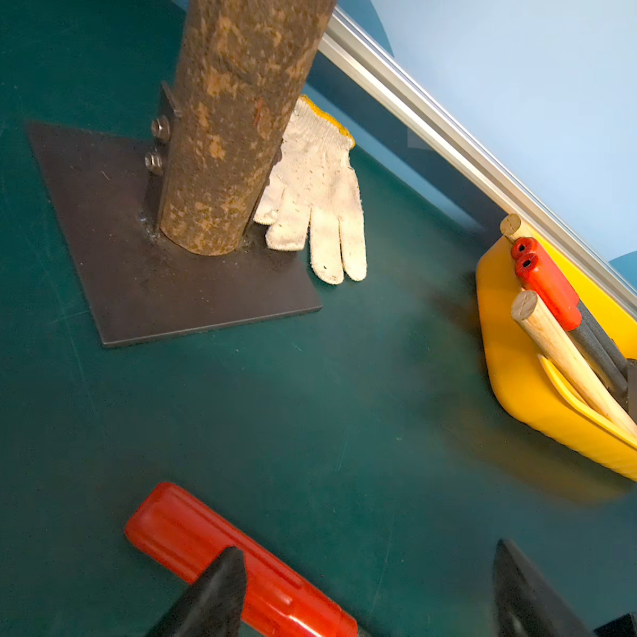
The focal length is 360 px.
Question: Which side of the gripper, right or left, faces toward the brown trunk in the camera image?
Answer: Left.

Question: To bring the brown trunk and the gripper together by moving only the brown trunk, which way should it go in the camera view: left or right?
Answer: Right.

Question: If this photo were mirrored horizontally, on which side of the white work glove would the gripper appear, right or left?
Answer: Left.

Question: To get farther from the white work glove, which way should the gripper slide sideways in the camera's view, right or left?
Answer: Right.

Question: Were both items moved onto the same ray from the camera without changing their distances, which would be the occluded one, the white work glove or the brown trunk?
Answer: The white work glove.

